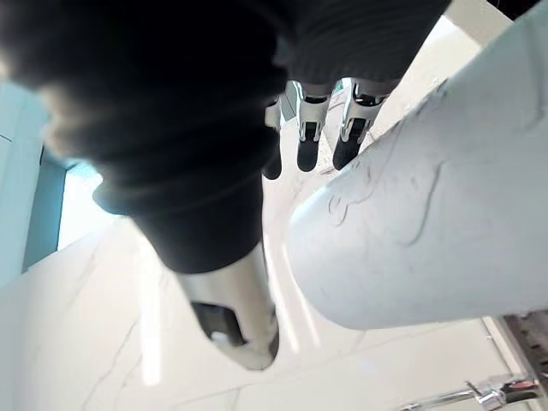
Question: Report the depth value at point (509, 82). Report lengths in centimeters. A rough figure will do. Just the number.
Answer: 5

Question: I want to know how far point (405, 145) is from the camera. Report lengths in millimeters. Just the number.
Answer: 69

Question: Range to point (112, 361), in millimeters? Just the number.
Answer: 916

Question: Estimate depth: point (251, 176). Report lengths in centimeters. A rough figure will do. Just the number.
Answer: 6

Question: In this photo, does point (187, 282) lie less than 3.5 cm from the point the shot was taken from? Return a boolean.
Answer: False

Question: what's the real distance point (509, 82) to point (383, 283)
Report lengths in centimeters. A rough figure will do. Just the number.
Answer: 6

